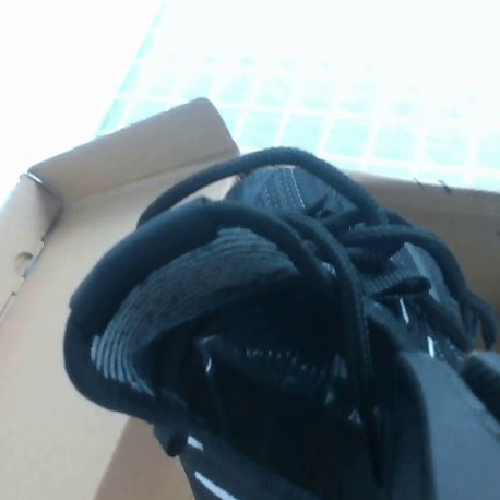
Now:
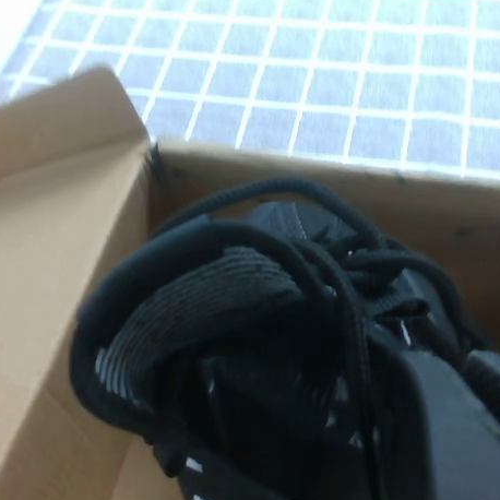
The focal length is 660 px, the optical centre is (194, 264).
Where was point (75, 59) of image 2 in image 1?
[182, 78]
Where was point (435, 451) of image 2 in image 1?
on the gripper
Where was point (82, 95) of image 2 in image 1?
[187, 122]
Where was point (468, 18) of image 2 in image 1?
out of view
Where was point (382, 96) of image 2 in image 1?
[457, 105]
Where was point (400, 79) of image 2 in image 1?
[475, 88]
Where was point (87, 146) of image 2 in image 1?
[191, 161]
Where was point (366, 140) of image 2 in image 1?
[440, 146]
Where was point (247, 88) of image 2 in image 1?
[332, 100]
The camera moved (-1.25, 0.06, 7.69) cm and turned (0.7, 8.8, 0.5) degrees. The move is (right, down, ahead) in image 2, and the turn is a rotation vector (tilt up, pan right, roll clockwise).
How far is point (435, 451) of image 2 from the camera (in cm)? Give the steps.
Match in image 1: it moves with the camera, so can't triangulate
Depth ≈ 7.7 cm
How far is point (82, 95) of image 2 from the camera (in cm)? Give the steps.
Match in image 1: (187, 122)
Lens distortion: small
With the camera's turn undone = (187, 122) rotated by (-0.7, -8.8, -0.5) degrees = (84, 129)
Disparity in y = 129 - 95 = 34 px
Pixels from centre = 129 - 264 = -135 px
Depth = (focal length * move down - pixels from centre * move ahead) / disparity = (660 * 0.06 - (-135) * 7.69) / 34 = (39.6 - (-1038.15)) / 34 = 1077.75 / 34 = 31.7 cm
